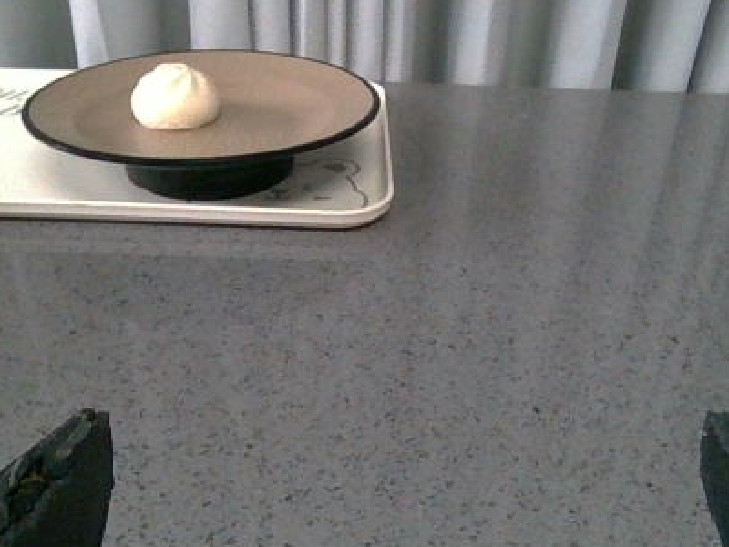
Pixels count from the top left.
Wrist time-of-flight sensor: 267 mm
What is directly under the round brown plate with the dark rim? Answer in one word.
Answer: Tray
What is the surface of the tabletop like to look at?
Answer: It is grey with lots of small dark speckles.
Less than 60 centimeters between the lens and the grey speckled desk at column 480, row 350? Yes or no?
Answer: yes
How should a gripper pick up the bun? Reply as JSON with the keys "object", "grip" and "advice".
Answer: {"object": "bun", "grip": "gentle", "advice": "Close slowly around its sides and avoid squeezing, as it may be soft."}
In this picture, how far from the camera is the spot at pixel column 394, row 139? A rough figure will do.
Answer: Its depth is about 56 centimeters.
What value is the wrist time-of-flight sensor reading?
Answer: It reads 267 mm.
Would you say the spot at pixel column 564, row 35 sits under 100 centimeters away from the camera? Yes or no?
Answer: yes
